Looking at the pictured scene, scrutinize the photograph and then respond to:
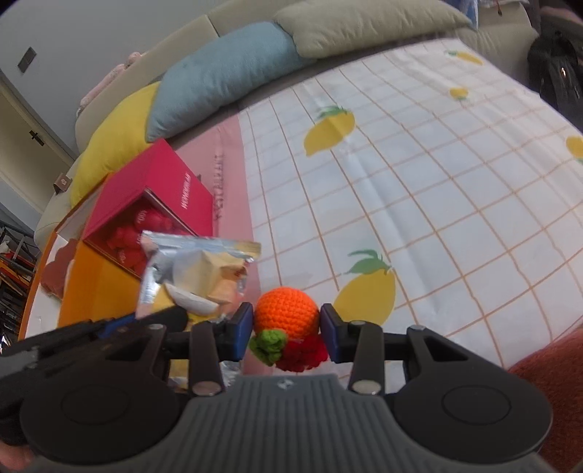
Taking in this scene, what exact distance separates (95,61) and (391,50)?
4.960ft

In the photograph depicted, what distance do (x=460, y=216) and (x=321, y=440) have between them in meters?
0.231

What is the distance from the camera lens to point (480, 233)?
190 millimetres

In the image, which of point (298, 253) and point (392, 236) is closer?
point (392, 236)

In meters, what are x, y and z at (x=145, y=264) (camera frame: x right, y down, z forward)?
(-0.176, 0.024, 0.307)

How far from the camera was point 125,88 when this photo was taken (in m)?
1.015

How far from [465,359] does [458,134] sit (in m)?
0.295

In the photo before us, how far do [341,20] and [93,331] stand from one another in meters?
0.657

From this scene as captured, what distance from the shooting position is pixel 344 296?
0.218 m

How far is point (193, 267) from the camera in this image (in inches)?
6.43

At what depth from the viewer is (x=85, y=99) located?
42.01 inches

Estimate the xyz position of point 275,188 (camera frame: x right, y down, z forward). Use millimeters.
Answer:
(-14, -70, 330)

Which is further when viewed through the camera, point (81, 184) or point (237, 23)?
point (237, 23)

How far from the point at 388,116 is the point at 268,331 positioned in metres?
0.325

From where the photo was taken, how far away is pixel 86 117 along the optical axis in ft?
3.488

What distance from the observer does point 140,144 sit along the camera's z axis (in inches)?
22.55

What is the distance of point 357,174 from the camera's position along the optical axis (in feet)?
0.937

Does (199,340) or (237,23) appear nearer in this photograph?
(199,340)

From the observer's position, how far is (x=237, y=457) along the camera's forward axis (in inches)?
1.34

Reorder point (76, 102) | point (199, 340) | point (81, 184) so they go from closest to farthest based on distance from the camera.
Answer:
point (199, 340) → point (81, 184) → point (76, 102)

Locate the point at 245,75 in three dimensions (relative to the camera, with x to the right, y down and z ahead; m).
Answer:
(-0.091, -0.372, 0.511)

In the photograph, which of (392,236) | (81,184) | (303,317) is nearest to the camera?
(303,317)

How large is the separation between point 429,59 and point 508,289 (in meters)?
0.441
